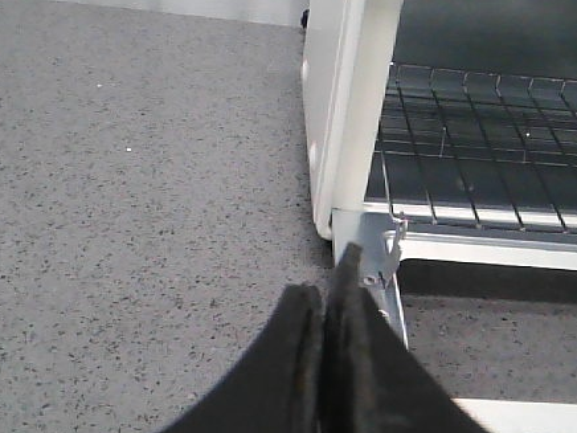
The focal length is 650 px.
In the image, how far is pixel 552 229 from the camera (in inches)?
14.94

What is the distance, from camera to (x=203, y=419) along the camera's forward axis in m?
0.075

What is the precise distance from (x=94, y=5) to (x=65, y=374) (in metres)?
0.487

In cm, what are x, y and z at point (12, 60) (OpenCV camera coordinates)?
(-23.9, -13.6, 58.0)

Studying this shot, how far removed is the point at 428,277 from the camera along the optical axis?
1.301 feet

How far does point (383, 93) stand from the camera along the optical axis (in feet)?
1.097

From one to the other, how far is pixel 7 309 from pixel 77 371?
0.194ft

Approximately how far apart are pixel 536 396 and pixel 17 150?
373 millimetres

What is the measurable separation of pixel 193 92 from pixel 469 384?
349 millimetres

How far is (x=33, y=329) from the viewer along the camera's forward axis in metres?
0.344

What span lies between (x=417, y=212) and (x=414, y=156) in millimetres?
70

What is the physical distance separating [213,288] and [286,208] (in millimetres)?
90

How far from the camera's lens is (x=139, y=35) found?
649mm

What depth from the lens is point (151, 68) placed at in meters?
0.594

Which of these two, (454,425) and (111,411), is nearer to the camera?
(454,425)

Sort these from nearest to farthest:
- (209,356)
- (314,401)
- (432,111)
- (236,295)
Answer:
(314,401), (209,356), (236,295), (432,111)

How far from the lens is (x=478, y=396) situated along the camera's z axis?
33.0 cm

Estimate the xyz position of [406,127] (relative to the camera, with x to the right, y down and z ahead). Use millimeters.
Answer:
(88, -66, 474)

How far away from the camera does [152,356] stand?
0.336m

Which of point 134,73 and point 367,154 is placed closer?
point 367,154

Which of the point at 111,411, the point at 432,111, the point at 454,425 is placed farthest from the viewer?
the point at 432,111

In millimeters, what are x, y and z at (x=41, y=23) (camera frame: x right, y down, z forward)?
(-240, -189, 648)

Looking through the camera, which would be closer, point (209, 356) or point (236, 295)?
point (209, 356)
